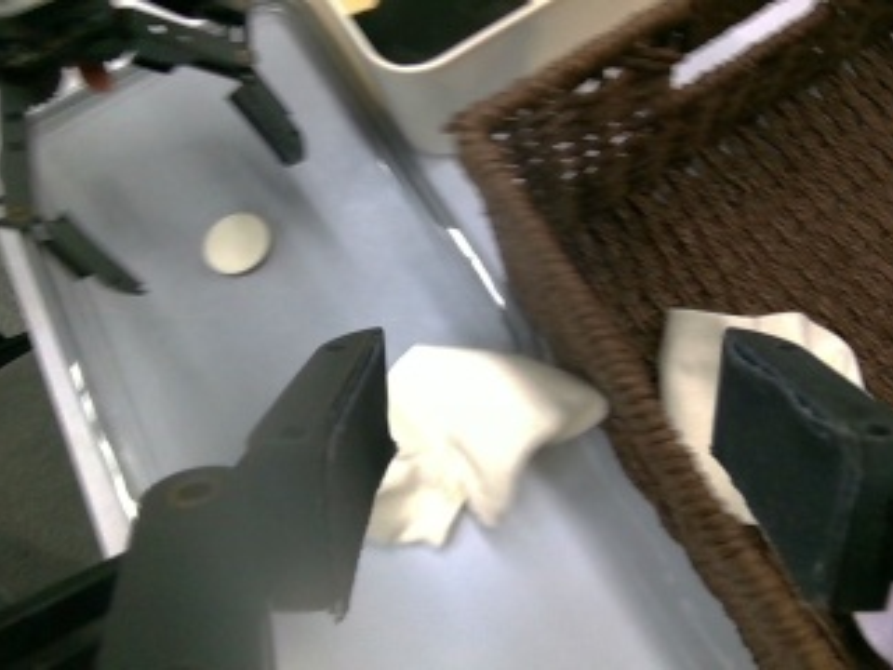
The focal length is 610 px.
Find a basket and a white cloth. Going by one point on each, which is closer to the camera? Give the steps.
Basket: pixel (846, 185), depth ≈ 29.8 cm
White cloth: pixel (484, 406), depth ≈ 25.9 cm
Comparison: 25.9 < 29.8
Answer: white cloth
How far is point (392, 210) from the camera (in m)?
0.319
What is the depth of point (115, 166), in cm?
34.6
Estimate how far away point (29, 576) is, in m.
0.382
